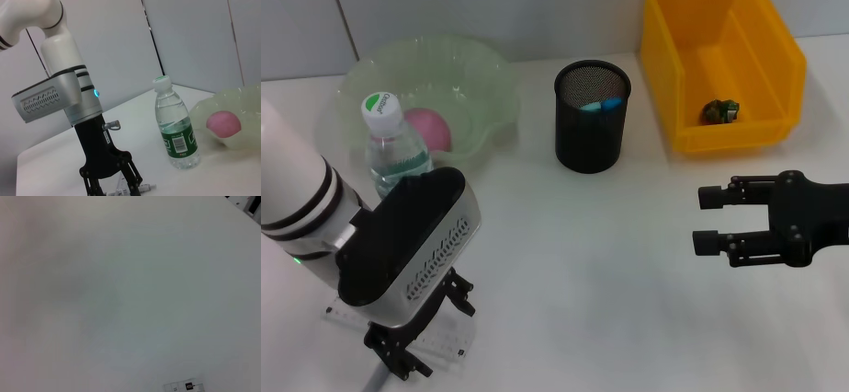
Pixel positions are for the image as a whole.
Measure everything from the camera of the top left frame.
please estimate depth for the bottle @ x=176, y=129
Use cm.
44.1cm.
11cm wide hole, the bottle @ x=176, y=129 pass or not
Yep.
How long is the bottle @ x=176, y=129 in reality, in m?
0.185m.
